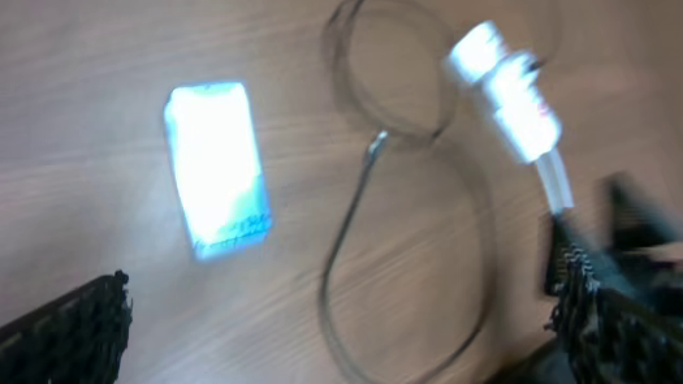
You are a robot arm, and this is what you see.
> What distance along the pointing axis separates the jaws from the phone seen at (215, 154) in millimetres? Tell me briefly.
Around 301 millimetres to go.
> which way to nudge the arm for the phone seen at (215, 154), left or right
Tell me briefly.
The answer is left.
